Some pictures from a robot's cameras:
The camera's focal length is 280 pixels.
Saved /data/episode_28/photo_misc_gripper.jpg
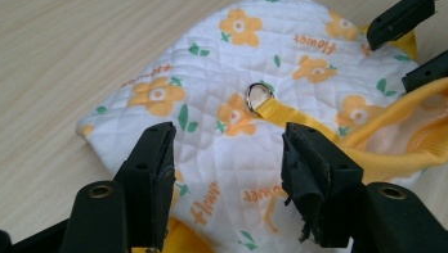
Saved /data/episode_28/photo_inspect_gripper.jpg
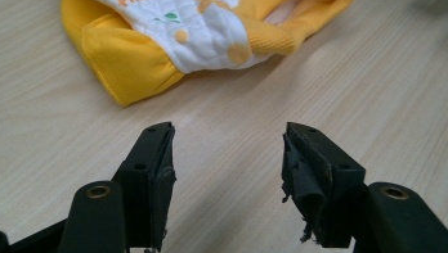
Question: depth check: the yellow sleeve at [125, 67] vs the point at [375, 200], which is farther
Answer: the yellow sleeve at [125, 67]

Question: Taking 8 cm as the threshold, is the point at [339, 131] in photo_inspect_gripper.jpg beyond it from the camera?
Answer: yes

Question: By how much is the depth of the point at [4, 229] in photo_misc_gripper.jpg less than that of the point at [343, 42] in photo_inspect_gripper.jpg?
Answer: 7.4 cm

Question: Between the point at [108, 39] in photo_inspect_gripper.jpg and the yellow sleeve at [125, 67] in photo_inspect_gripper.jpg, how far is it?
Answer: 1.6 cm

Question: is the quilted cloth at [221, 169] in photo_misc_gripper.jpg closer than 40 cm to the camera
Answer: yes

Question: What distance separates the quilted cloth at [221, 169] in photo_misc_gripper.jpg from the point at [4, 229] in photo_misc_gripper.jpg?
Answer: 11.7 cm

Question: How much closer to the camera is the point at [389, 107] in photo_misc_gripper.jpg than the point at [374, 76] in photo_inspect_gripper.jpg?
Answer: 3.8 cm

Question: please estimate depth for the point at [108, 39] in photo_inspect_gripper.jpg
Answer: 13.8 cm

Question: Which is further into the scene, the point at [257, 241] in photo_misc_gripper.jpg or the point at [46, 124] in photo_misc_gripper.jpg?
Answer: the point at [46, 124] in photo_misc_gripper.jpg

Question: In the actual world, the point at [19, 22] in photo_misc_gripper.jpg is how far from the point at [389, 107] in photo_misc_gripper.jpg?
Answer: 26.6 cm

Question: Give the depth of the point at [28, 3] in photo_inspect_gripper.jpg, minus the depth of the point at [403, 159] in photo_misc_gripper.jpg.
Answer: 6.9 cm

